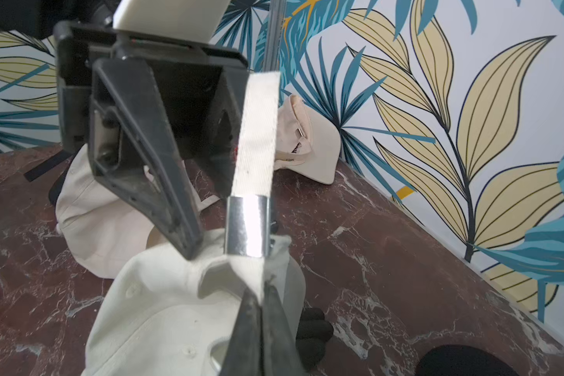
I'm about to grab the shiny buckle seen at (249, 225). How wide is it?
1.6cm
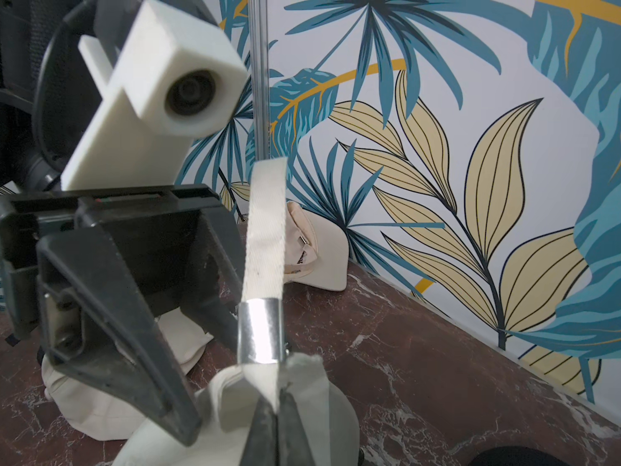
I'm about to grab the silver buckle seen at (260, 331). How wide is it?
1.5cm
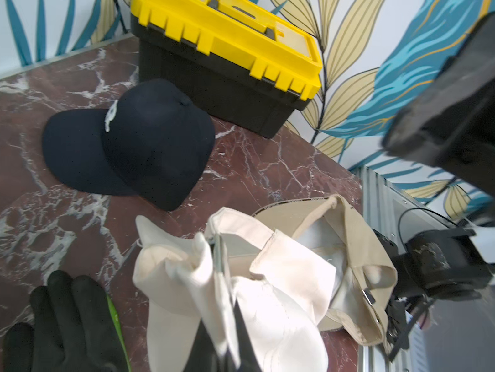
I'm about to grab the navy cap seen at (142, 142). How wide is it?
15.9cm
